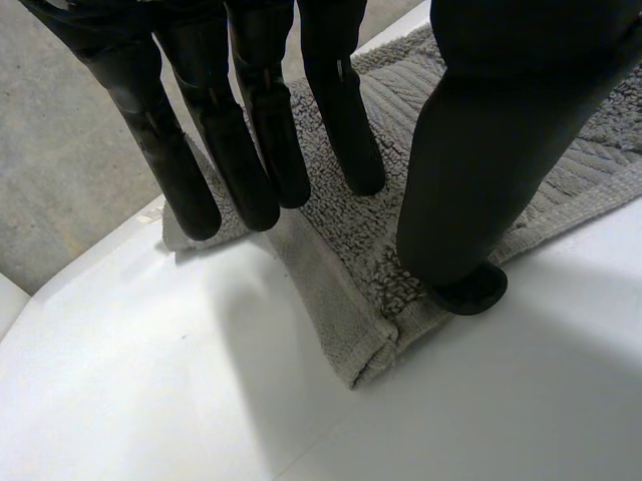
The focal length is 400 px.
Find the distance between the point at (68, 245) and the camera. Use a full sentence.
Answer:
From where the picture was taken, the point at (68, 245) is about 54.7 cm away.
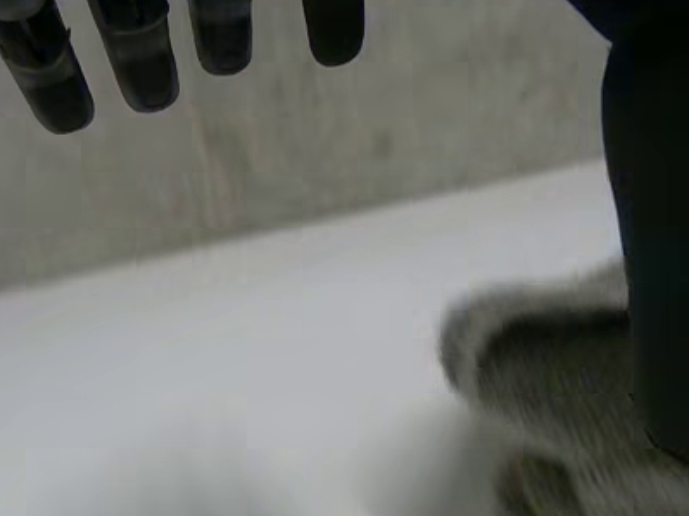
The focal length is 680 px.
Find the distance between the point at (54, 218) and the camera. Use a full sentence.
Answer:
From where the picture was taken, the point at (54, 218) is about 67.1 cm away.
